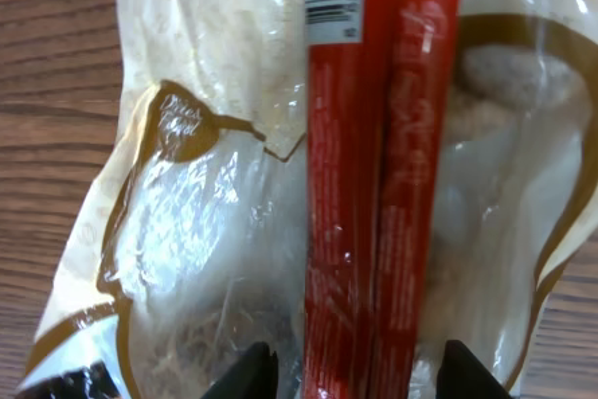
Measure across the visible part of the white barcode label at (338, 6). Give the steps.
Real span ≈ 1.1 cm
Opposite edges: (307, 6), (362, 6)
Apparent span = 362 - 307 = 55 px
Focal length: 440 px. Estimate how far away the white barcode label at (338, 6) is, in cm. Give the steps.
Distance from the camera = focal length × real span / apparent span = 440 × 1.1 / 55 = 8.8 cm
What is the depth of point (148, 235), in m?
0.13
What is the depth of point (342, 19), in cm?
8.2
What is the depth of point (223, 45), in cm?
11.7
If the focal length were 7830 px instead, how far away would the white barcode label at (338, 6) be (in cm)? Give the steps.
Distance from the camera = focal length × real span / apparent span = 7830 × 1.1 / 55 = 156.6 cm
